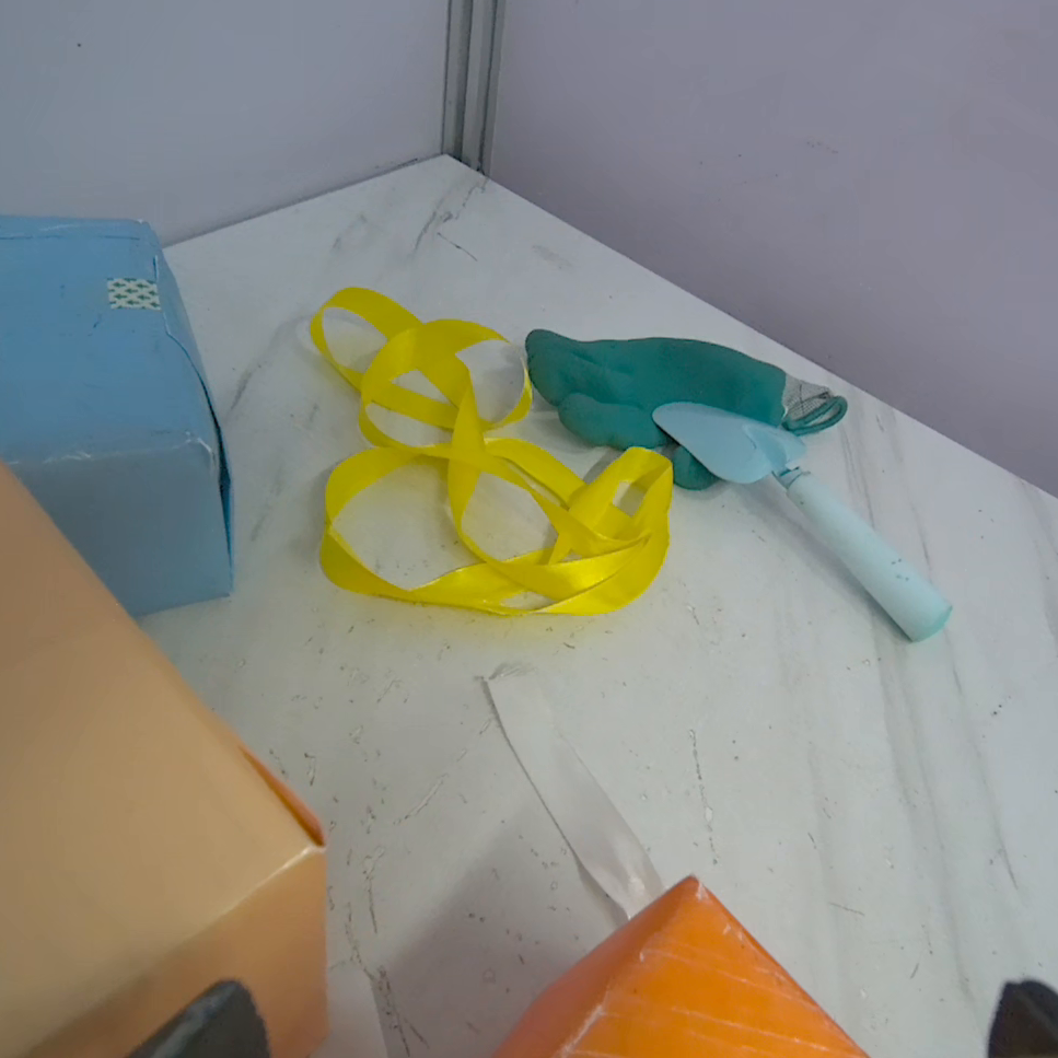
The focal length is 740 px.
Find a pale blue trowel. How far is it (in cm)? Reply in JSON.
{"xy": [745, 449], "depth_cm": 40.5}
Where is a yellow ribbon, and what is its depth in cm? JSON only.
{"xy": [600, 564], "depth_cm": 32.9}
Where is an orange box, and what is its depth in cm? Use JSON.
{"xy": [679, 1006], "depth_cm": 16.5}
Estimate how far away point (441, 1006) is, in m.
0.227
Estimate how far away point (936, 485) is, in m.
0.487
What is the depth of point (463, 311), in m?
0.465
